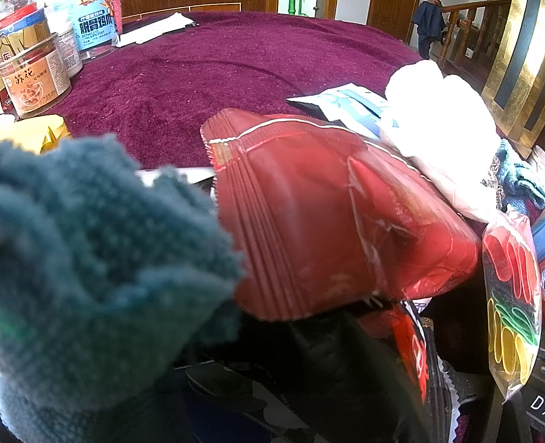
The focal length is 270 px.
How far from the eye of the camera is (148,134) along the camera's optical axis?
18.1 centimetres

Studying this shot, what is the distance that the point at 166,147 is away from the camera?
17.4 centimetres

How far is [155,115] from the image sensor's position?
0.652ft

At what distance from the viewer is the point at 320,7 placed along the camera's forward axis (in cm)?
94.7

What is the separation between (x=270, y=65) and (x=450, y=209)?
0.280 m

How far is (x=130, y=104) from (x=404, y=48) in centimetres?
55.3

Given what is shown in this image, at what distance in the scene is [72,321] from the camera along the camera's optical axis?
1.26 inches

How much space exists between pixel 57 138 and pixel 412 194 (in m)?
0.180

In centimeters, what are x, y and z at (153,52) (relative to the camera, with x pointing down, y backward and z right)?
(-24.6, -30.9, -16.2)

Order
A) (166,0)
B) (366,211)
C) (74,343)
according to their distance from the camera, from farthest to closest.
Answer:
(166,0), (366,211), (74,343)

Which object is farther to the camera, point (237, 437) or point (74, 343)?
point (237, 437)

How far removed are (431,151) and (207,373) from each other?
4.45 inches

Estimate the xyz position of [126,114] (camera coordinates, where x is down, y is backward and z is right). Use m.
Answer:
(-0.094, -0.198, -0.123)

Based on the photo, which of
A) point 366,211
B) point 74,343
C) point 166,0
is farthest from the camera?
point 166,0

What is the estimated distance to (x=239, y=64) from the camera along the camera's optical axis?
0.918 ft

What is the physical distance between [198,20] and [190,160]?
444 mm

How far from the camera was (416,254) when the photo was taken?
2.37 inches

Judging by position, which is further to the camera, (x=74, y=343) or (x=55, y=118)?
(x=55, y=118)

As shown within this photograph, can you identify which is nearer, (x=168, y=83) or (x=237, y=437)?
(x=237, y=437)

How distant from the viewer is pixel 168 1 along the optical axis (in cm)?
74.9

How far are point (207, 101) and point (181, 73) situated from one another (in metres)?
0.082

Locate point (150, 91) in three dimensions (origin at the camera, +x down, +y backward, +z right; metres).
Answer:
(-0.129, -0.227, -0.116)

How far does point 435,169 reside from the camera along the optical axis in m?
0.091
